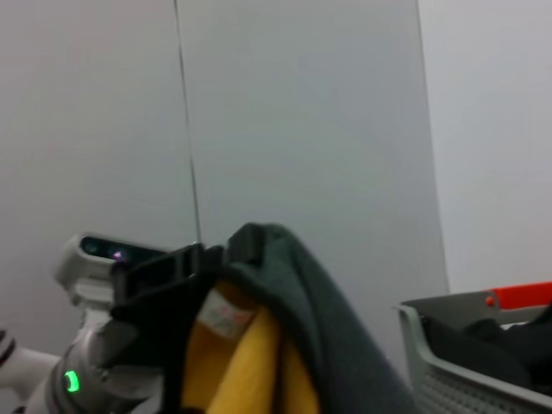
What's the depth to the point at (519, 23)? In this image, the depth of the point at (519, 23) is roughly 68.1 cm.
Tell me which of the point at (519, 401) and the point at (158, 190) is more distant from the lens. As for the point at (519, 401) and the point at (158, 190), the farther away is the point at (158, 190).
Compute the norm of the vector from the point at (158, 190) to the point at (246, 59). The estimated distance from the point at (246, 59) to the point at (158, 190) is 23.2 cm.
Give an estimate of the distance between the point at (264, 160) and the point at (519, 23). Taking depth into account, the point at (264, 160) and the point at (519, 23) are 38.2 cm apart.
Is the point at (423, 104) less than 60 cm out from the lens? Write 1 for yes and 0 for no. 0
